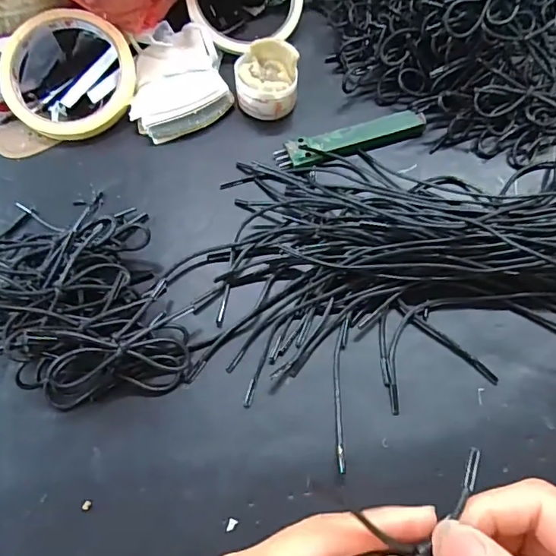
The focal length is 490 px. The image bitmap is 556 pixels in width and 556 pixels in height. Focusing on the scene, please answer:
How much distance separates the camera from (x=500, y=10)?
335 mm

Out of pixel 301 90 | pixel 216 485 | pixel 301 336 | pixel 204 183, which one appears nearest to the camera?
pixel 216 485

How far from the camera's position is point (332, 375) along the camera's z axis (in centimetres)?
28.1

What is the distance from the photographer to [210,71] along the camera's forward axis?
36.5 centimetres

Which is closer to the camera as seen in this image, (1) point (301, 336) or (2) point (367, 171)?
(1) point (301, 336)

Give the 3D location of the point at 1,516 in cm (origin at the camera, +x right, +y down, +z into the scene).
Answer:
(-13.8, 11.9, 24.6)

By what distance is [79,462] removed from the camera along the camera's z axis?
25.9cm

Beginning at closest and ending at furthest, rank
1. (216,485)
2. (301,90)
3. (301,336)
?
(216,485) < (301,336) < (301,90)

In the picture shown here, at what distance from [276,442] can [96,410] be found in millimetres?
101

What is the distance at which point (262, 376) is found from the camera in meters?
0.281

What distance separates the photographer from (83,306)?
280mm

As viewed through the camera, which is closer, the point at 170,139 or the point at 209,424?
the point at 209,424

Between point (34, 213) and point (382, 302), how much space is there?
230 millimetres

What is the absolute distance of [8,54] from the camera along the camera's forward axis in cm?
34.9

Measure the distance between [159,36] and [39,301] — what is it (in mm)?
224

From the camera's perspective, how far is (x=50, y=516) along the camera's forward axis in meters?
0.247

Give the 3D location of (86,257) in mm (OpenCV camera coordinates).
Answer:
(-110, -12, 283)

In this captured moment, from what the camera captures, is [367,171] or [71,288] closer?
[71,288]

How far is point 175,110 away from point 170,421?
213 millimetres

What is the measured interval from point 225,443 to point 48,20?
0.318m

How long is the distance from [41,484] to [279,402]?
0.426 ft

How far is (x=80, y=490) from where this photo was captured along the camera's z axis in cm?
25.3

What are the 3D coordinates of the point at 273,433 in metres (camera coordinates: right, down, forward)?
(-0.002, 0.084, 0.267)
